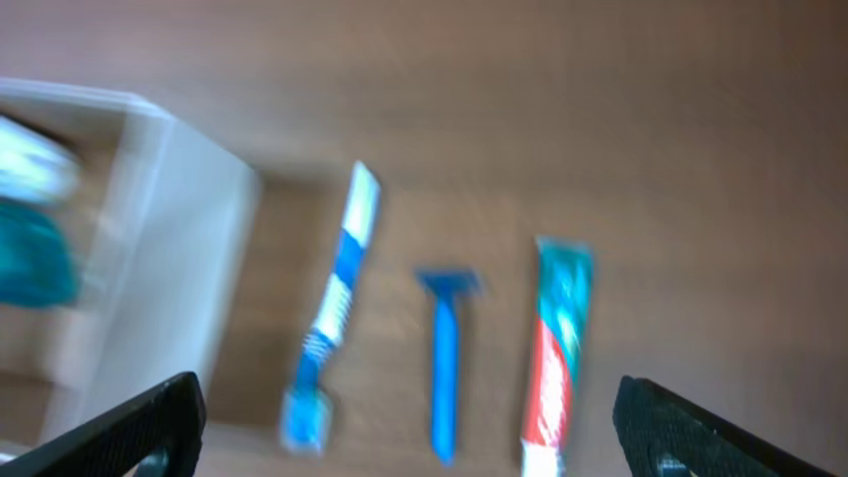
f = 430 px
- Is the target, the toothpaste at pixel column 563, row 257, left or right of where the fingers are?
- right
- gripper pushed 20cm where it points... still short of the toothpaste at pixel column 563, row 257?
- no
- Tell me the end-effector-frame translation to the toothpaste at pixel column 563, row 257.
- 8.8cm right, 5.1cm down and 16.5cm forward
